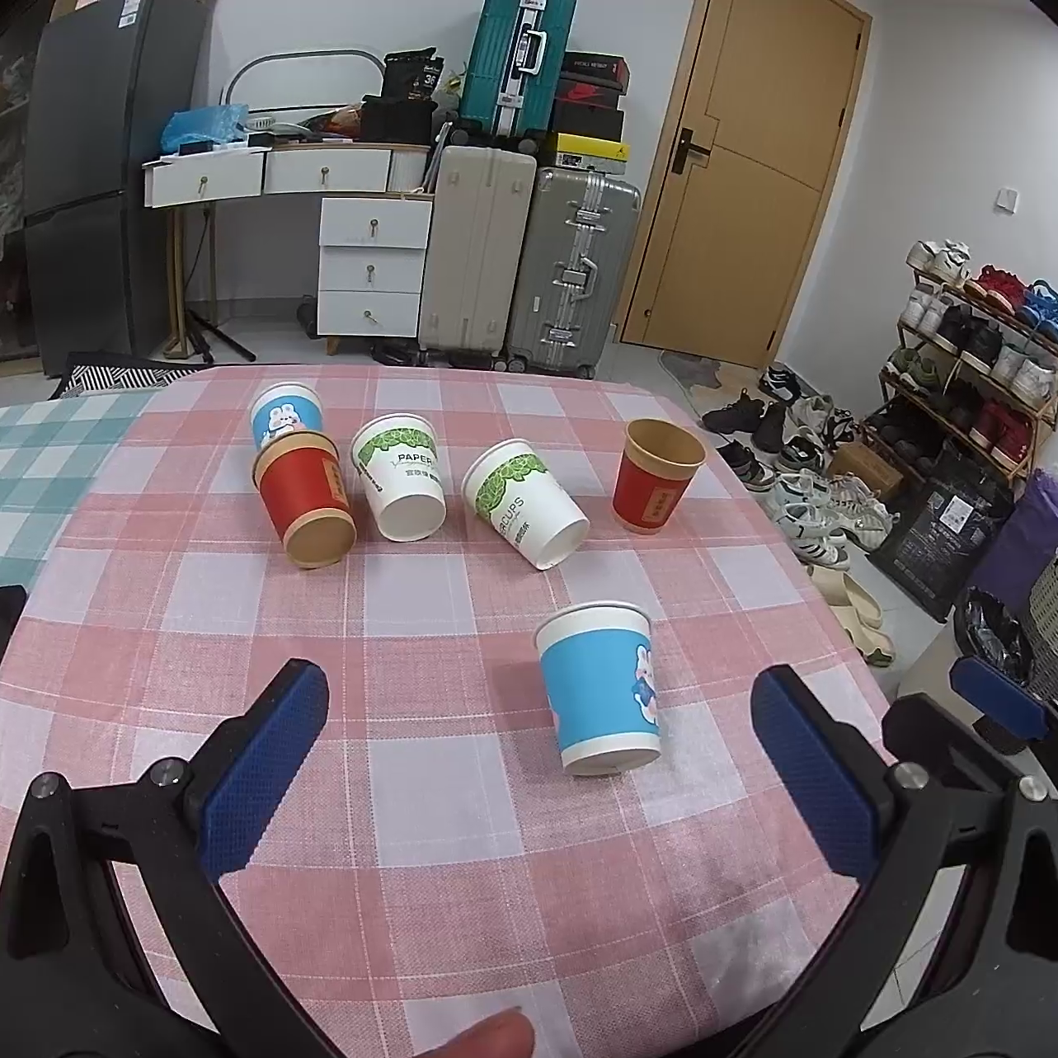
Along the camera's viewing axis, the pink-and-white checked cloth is two hundred five millimetres out.
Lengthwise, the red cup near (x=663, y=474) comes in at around one hundred two millimetres.
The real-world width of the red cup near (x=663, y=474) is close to sixty millimetres.
